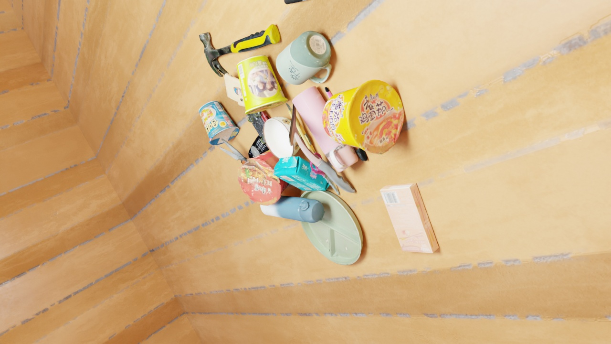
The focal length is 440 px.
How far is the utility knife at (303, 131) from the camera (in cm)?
108.7
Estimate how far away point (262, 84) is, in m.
1.029
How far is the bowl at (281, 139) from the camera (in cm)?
112.4
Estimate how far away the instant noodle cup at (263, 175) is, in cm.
119.2
